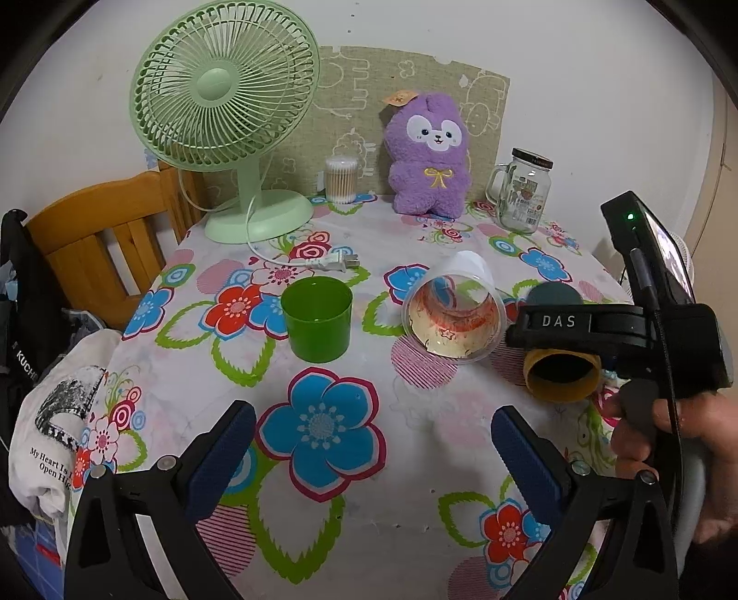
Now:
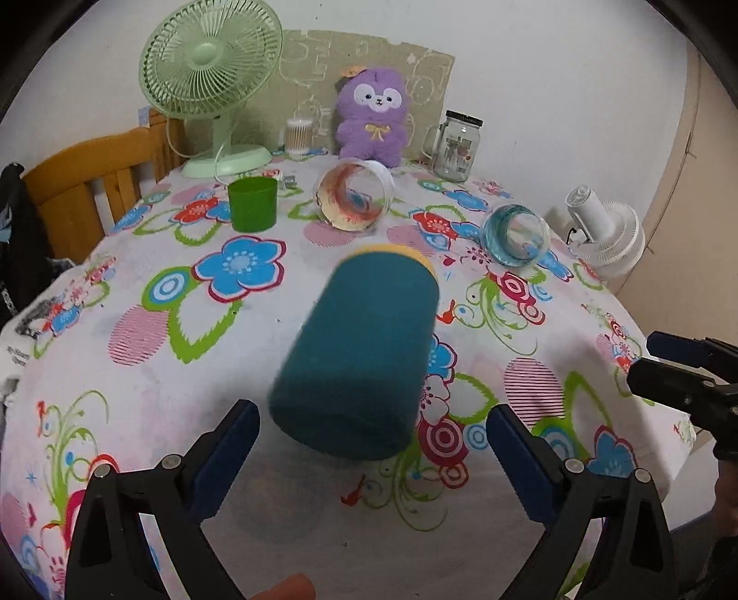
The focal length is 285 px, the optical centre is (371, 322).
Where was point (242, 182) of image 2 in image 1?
[298, 288]
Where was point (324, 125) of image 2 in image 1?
[369, 164]
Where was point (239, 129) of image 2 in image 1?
[269, 173]
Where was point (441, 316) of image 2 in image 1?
hidden
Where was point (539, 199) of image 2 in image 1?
[591, 231]
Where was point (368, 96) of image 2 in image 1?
[424, 131]
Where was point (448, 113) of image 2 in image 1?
[514, 153]
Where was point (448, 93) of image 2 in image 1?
[504, 122]
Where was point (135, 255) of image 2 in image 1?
[167, 391]
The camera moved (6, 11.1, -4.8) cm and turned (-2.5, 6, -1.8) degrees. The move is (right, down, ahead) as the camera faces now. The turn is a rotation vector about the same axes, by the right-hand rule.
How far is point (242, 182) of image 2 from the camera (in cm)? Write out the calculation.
Same point in image 1: (298, 288)
Lens distortion: too large to triangulate
Estimated depth ≈ 25.4 cm
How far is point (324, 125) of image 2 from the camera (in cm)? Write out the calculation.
Same point in image 1: (369, 164)
Lens distortion: too large to triangulate
Estimated depth ≈ 49.2 cm
